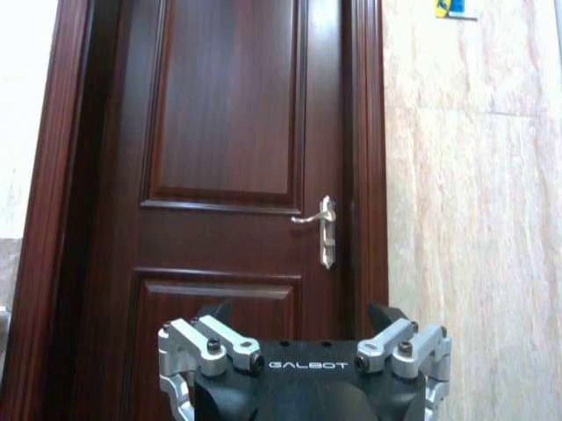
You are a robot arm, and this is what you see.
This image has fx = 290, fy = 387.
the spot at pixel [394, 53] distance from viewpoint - 74.8 cm
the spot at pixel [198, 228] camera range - 75.5 cm
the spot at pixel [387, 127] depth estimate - 72.2 cm
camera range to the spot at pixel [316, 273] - 75.8 cm
